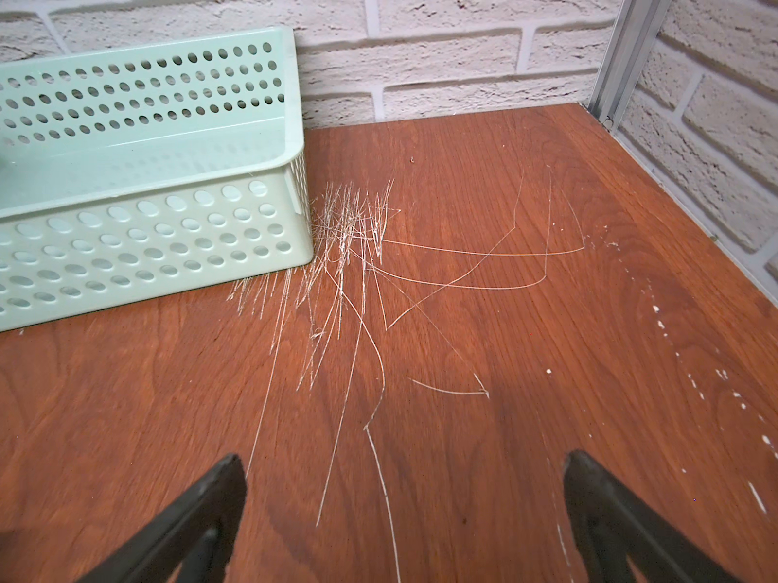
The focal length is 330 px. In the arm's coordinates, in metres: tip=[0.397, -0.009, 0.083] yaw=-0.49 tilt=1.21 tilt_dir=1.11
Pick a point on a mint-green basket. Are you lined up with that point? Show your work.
Mint-green basket: pixel (178, 205)
Going straight down, the gripper lands at: (421, 522)
Offset right in the image ~ -0.133 m
Offset up in the image ~ 0.131 m
Image right, in the arm's axes = (cos(yaw), sin(yaw)) = (cos(-0.49), sin(-0.49)) = (0.882, -0.471)
Image up, in the arm's axes = (-sin(yaw), cos(yaw)) = (0.471, 0.882)
Move = offset right * image right + offset up * image up = -0.133 * (0.882, -0.471) + 0.131 * (0.471, 0.882) = (-0.056, 0.178) m
Goal = tip + move = (0.397, -0.009) + (-0.056, 0.178) = (0.341, 0.169) m
Distance to move = sqrt((-0.056)**2 + 0.178**2) = 0.187 m
Lined up (within 0.02 m)? 0.187 >= 0.02, so no
